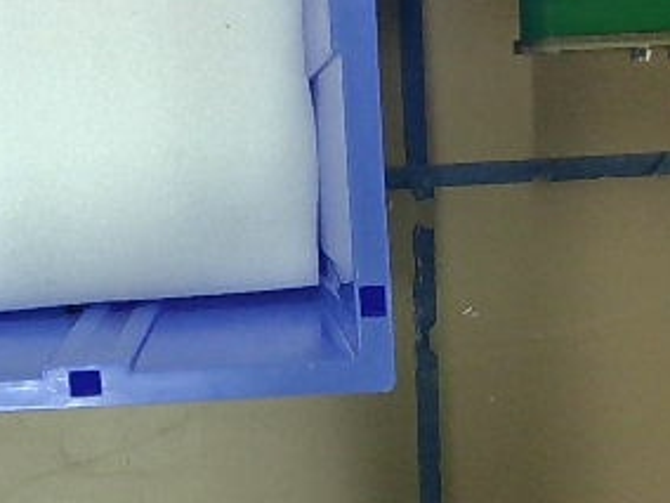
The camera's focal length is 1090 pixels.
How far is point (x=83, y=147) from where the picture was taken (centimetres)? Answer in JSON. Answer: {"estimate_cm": 43.5}
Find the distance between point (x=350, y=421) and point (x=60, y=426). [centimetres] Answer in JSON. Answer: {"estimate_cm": 13.1}
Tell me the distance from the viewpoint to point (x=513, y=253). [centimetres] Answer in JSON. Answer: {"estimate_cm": 49.1}
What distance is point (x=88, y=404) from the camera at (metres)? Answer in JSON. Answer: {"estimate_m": 0.345}
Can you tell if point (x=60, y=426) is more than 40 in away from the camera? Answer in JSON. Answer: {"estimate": false}
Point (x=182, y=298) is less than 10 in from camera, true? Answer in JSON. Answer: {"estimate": false}
